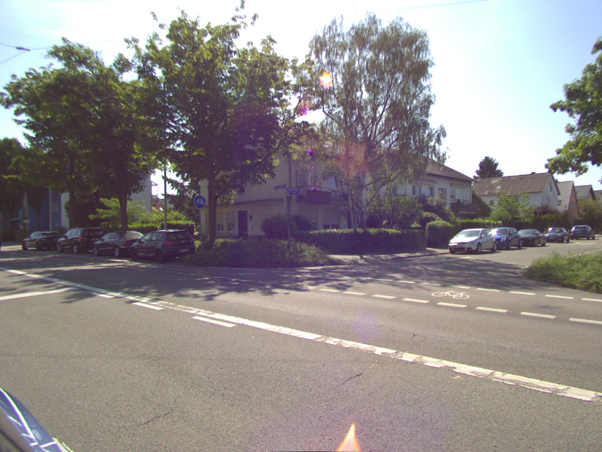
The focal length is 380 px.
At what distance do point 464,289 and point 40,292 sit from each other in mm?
10046

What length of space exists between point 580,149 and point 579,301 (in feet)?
36.5

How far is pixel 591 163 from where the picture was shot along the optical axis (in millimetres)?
16506

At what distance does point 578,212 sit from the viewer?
67.4 meters

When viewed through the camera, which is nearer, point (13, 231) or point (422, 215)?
point (422, 215)

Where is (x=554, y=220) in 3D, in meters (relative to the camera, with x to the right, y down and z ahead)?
(31.28, -0.63, 45.04)

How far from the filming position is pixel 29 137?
31943 millimetres

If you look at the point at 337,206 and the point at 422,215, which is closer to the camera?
the point at 422,215

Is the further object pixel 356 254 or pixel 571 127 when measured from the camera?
pixel 356 254

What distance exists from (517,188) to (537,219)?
70.1 ft

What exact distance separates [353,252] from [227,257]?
752 cm

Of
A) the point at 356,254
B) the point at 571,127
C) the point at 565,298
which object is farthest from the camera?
the point at 356,254

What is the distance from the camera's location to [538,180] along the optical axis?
61.6 m

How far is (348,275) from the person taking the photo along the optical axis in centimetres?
1181

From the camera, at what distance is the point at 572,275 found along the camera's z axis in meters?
9.48

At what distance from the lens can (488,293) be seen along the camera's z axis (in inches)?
322

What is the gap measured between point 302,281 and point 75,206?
37.2 metres

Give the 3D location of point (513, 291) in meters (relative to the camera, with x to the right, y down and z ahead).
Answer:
(4.91, 1.47, 8.50)

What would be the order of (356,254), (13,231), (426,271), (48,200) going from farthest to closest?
(13,231), (48,200), (356,254), (426,271)

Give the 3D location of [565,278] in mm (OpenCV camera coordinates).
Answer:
(6918, 1341, 9559)

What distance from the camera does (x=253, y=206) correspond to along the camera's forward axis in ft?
93.1

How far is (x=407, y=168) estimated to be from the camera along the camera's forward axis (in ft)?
67.5

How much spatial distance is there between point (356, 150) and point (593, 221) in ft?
219
